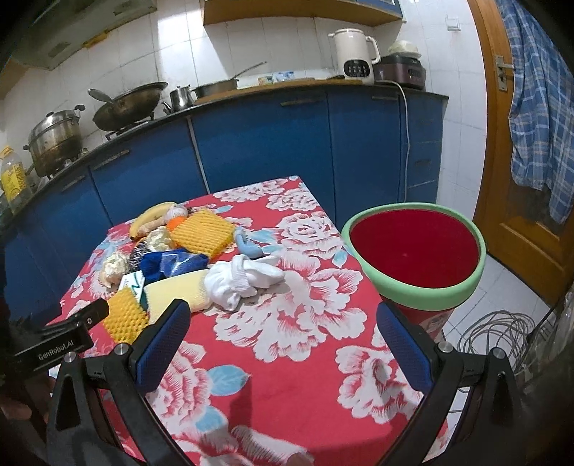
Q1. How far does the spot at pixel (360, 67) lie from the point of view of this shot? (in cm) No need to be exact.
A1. about 70 cm

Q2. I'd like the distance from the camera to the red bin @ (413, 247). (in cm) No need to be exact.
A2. about 42 cm

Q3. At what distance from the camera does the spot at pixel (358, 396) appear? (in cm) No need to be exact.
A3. about 13 cm

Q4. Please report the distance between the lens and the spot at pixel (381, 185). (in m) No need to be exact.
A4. about 0.92 m

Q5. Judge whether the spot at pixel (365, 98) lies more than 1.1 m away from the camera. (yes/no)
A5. no

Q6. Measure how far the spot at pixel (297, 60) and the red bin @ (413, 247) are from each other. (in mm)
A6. about 1165 mm

